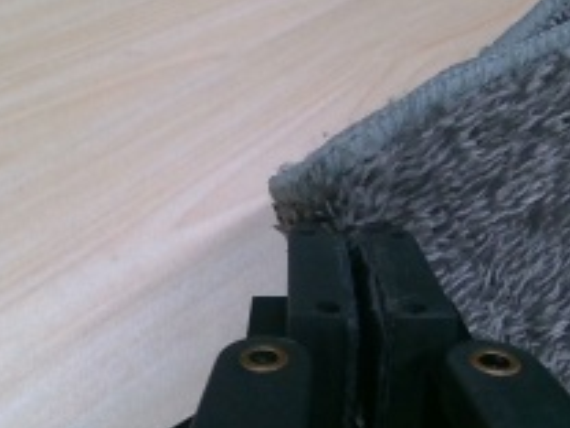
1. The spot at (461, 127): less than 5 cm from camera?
No
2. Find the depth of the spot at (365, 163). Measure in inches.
4.6 in, roughly.
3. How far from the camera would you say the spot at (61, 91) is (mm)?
I'd say 216 mm.
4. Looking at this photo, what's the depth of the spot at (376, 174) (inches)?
Roughly 4.7 in.
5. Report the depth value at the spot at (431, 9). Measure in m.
It's 0.251 m away.
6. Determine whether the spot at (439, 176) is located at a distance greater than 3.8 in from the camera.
Yes
